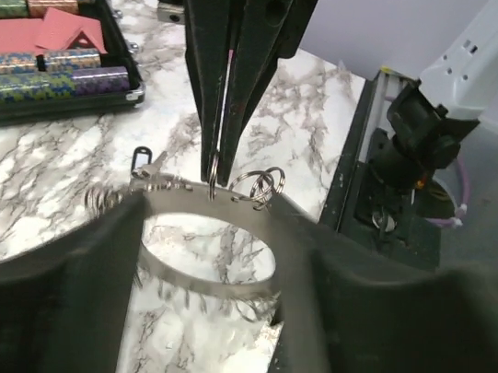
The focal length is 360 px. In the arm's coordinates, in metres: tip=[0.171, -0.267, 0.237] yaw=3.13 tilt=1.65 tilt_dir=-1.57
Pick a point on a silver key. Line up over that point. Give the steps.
Silver key: at (147, 170)
Where the gripper would land: (158, 355)
Gap right in the image: about -0.036 m
Gap up in the image: about 0.193 m
Image right, in the arm's axes = (cos(yaw), sin(yaw)) = (cos(3.13), sin(3.13)) = (-1.000, 0.012)
Image up, in the arm's axes = (-sin(yaw), cos(yaw)) = (-0.012, -1.000)
Move = gap right * image right + gap up * image up = -0.036 * (-1.000, 0.012) + 0.193 * (-0.012, -1.000) = (0.034, -0.193) m
Target = tip + move = (0.171, -0.267) + (0.034, -0.193) = (0.205, -0.460) m
Length of the move = sqrt(0.034^2 + (-0.193)^2) = 0.196 m
Lined up before the move (within 0.02 m)? 0.196 >= 0.02, so no
